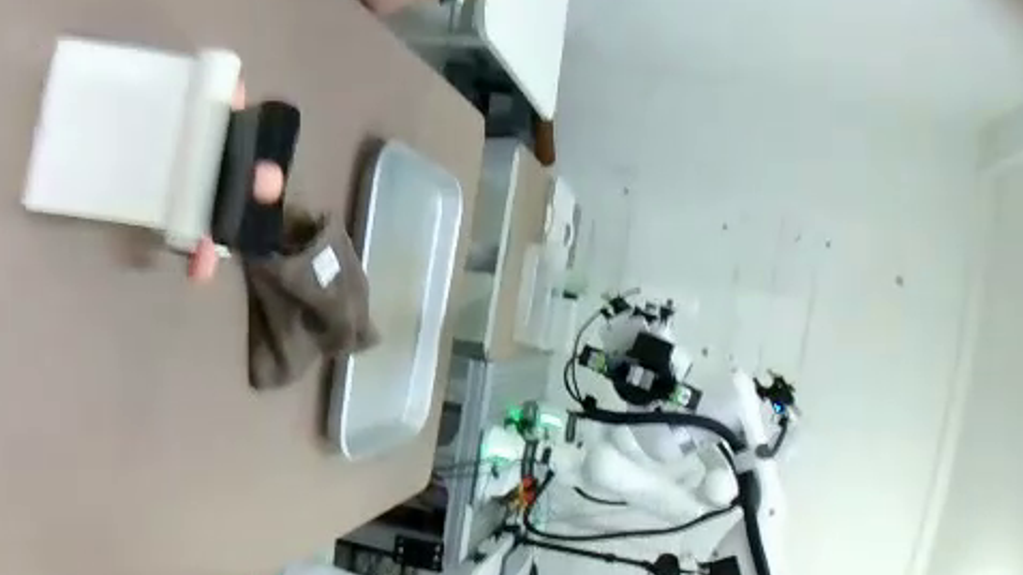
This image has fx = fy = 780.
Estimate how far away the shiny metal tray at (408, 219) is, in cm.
92.7
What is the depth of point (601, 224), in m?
3.676
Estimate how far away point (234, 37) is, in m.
0.566
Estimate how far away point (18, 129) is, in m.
0.390
